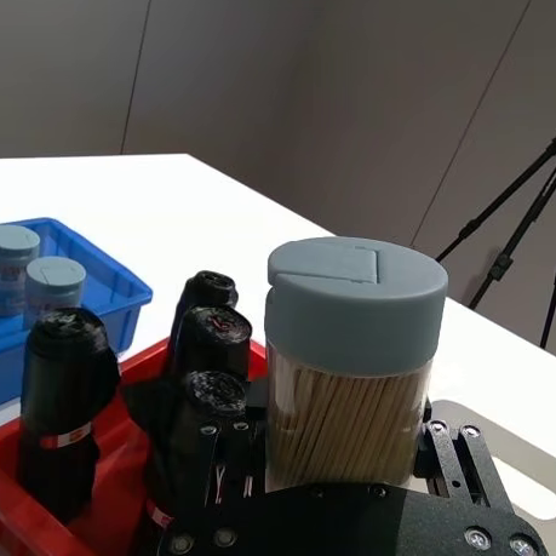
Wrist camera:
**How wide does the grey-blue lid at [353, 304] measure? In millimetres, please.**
~50 mm

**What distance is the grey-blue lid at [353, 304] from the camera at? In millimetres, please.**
~124 mm

